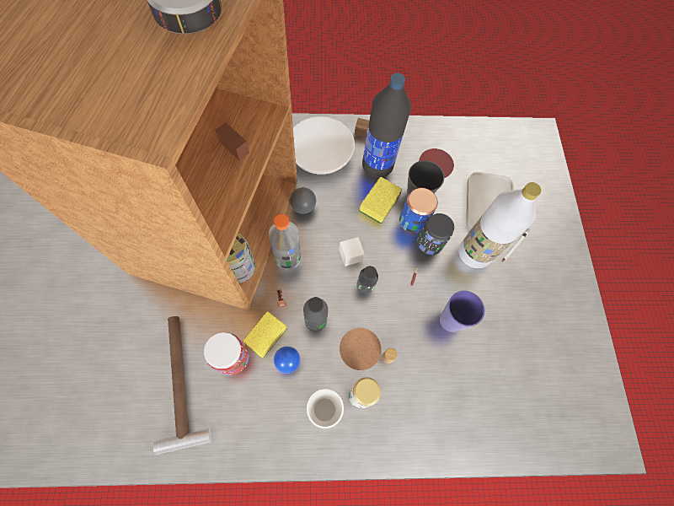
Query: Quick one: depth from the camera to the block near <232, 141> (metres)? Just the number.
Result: 0.770
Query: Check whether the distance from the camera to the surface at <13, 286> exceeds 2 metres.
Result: no
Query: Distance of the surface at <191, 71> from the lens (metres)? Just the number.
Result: 0.502
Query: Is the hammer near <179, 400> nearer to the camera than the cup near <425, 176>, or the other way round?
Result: hammer
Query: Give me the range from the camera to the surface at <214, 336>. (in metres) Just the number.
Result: 0.865
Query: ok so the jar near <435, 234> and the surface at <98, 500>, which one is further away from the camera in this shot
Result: surface at <98, 500>
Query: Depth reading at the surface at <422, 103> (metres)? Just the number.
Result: 2.043
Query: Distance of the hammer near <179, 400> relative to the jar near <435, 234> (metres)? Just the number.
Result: 0.666
